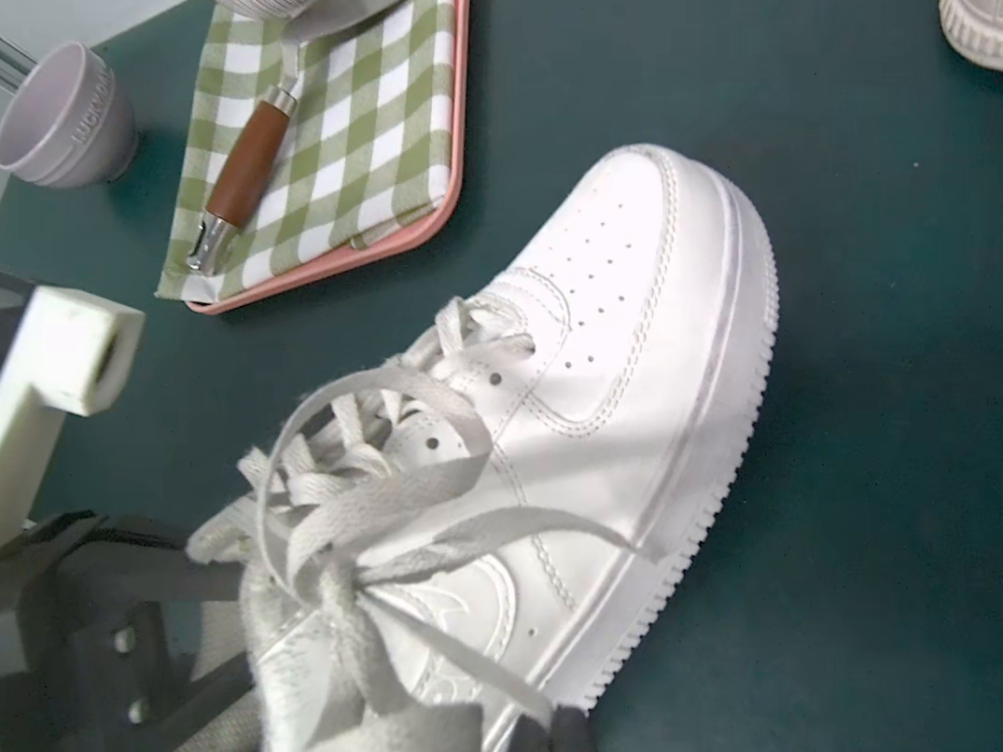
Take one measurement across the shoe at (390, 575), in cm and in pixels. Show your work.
Real size ≈ 11.7 cm
Endpoints: (253, 485), (588, 706)
Apparent size = √((588 - 253)² + (706 - 485)²) = 401 px
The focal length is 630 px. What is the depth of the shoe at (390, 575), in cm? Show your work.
Depth = focal length × real size / apparent size = 630 × 11.7 / 401 = 18.4 cm
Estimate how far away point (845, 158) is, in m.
0.25
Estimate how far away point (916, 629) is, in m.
0.20
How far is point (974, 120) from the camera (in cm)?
23.7
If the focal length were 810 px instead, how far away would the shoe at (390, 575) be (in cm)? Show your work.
Depth = focal length × real size / apparent size = 810 × 11.7 / 401 = 23.6 cm
